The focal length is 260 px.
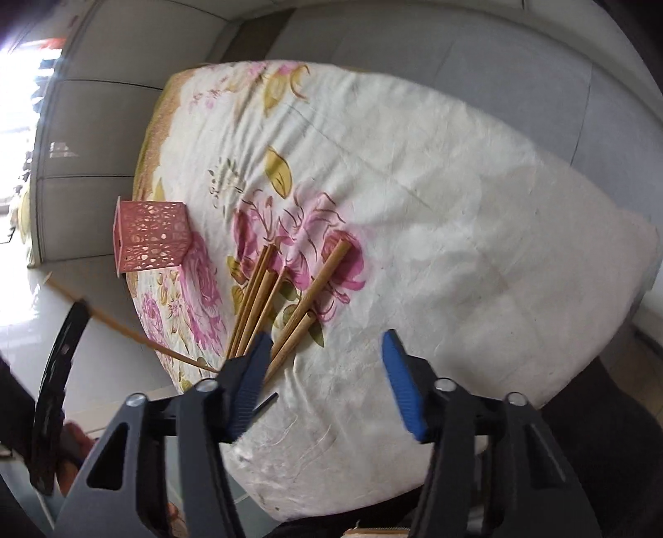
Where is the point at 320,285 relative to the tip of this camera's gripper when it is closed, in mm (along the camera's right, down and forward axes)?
(-5, -29, 44)

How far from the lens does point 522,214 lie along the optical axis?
93mm

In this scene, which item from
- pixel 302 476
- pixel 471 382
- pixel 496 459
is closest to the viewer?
pixel 496 459

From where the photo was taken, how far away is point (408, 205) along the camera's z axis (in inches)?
5.15

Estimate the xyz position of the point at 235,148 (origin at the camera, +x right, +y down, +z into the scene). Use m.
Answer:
(-0.091, -0.126, 0.223)

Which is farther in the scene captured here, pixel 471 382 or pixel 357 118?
pixel 357 118

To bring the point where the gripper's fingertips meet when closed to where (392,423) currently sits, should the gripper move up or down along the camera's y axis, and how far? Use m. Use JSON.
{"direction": "down", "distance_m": 0.066}

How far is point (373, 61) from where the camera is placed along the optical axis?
424 mm

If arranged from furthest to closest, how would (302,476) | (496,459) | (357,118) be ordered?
(302,476), (357,118), (496,459)

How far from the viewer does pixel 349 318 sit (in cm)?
16.4

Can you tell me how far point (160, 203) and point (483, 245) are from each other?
14.00 inches

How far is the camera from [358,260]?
15.6cm

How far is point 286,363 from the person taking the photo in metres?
0.207

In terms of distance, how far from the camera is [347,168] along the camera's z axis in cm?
15.1

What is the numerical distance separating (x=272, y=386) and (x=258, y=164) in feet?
0.673

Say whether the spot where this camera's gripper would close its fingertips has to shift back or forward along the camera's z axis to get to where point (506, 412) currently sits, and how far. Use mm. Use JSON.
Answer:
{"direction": "back", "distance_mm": 73}

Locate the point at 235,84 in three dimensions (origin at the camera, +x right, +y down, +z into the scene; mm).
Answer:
(-105, -219, 221)

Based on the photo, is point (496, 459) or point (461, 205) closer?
point (496, 459)

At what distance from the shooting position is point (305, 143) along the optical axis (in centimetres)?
16.9

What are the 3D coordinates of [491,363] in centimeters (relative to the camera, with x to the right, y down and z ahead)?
(8.8, 4.8, 11.0)

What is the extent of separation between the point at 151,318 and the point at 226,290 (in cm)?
36.0

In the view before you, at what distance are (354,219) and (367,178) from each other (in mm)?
27

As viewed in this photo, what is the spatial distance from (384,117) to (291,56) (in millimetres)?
716

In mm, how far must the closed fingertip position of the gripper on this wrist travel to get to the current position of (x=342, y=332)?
41

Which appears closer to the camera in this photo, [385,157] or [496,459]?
[496,459]

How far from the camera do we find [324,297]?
175 millimetres

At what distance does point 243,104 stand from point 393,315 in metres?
0.245
